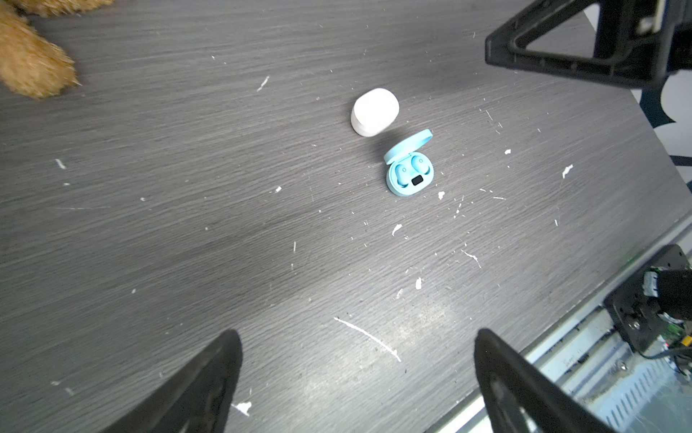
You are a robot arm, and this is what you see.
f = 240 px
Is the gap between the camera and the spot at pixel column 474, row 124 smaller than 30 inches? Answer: yes
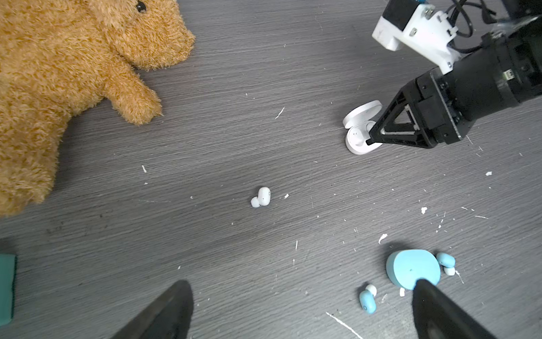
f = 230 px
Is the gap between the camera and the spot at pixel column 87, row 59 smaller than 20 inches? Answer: yes
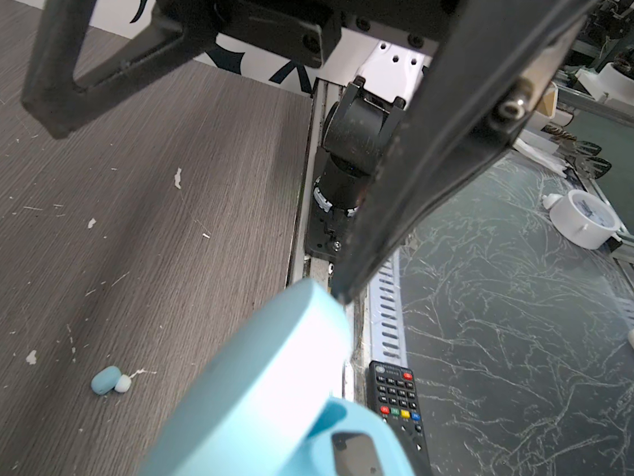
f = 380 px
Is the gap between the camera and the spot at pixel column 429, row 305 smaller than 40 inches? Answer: yes
